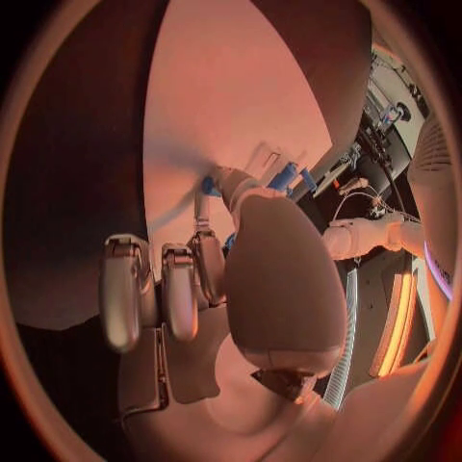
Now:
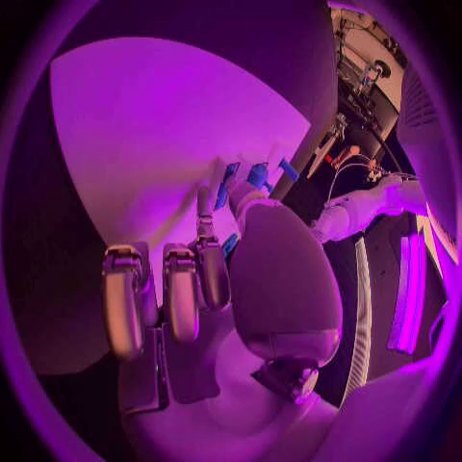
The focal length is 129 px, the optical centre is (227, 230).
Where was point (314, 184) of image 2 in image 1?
[317, 205]
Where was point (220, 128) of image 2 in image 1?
[276, 116]
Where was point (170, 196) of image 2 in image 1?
[218, 159]
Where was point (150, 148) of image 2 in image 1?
[225, 101]
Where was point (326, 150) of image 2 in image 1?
[336, 175]
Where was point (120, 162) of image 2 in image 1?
[197, 97]
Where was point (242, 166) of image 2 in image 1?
[280, 159]
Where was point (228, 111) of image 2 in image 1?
[285, 104]
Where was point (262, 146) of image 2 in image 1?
[295, 148]
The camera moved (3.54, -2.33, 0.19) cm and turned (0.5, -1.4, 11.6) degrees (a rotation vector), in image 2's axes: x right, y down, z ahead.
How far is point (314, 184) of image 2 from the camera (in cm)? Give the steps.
Same point in image 1: (317, 205)
Lens distortion: too large to triangulate
Depth ≈ 168.2 cm
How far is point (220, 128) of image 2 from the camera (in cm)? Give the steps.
Same point in image 1: (276, 116)
Lens distortion: too large to triangulate
Depth ≈ 9.7 cm
